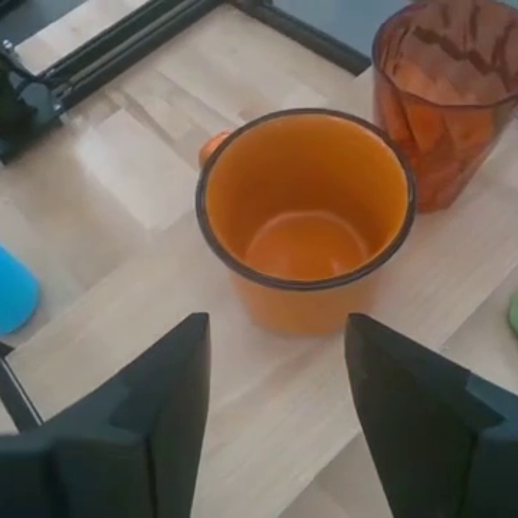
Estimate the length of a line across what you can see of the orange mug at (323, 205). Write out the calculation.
True size ≈ 10.6 cm
Edges: (226, 263), (403, 158)
Size in pixels = √((403 - 226)² + (263 - 158)²) = 206 px
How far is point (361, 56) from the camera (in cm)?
60.5
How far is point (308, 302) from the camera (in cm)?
24.4
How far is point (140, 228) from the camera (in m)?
0.544
